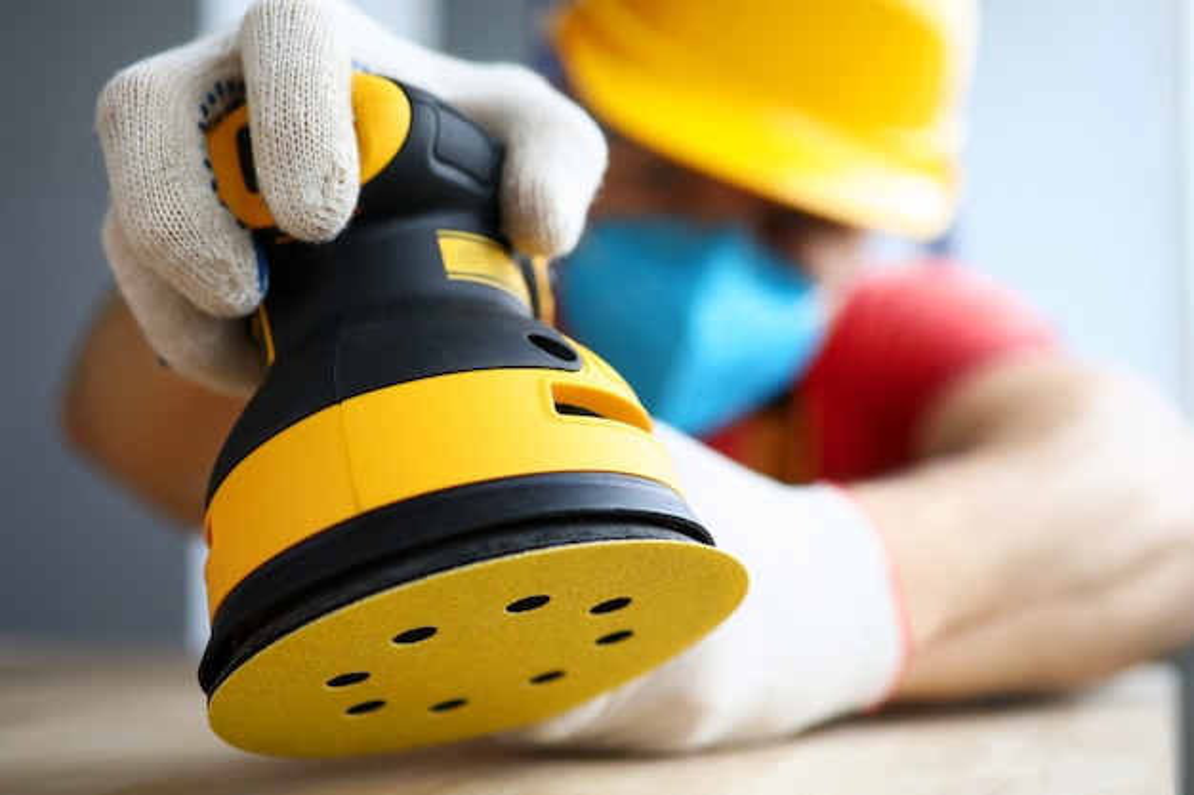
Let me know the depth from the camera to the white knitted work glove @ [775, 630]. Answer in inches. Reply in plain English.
It's 23.3 inches away.
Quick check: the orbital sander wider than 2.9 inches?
Yes
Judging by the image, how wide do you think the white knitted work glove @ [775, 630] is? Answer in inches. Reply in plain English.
Around 4.2 inches, I'd say.
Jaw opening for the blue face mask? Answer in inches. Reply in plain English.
Around 4.6 inches across.
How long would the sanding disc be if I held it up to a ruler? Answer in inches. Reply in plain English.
I make the sanding disc about 5.3 inches.
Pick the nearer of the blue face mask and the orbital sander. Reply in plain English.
The orbital sander is the nearer one.
